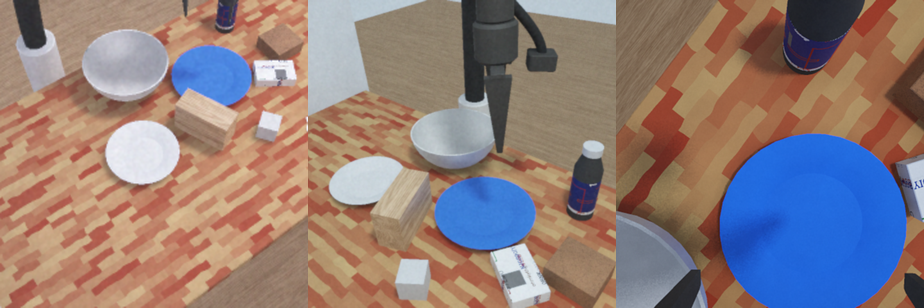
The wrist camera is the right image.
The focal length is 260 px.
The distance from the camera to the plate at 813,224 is 25.2 cm.
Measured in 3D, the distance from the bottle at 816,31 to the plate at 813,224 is 17.3 cm.
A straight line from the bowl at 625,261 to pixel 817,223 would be 19.0 cm long.
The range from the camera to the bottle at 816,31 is 15.2 cm.
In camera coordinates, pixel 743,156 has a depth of 25.3 cm.
